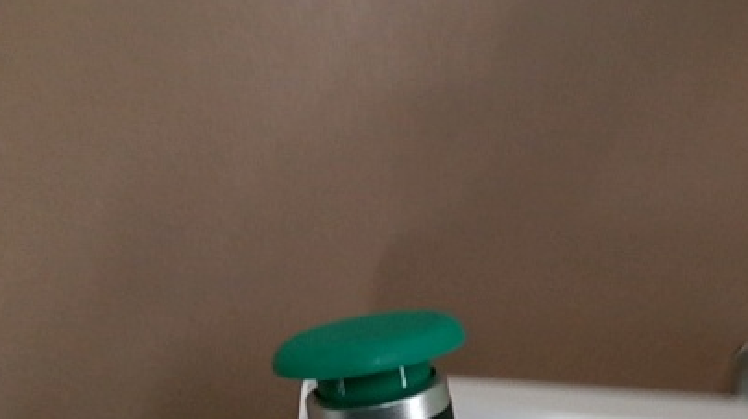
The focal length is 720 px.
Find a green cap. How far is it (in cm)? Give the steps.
Position in the image: (368, 347)
Endpoints: (276, 372), (454, 349)
Size in the image = sqrt((454 - 276)^2 + (372 - 349)^2) = 179 px
Real size: about 3.6 cm
Distance from the camera = focal length * real size / size in the image = 720 * 3.6 / 179 = 14.5 cm
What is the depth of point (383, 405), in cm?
13.7
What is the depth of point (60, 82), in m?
0.296
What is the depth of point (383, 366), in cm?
13.7
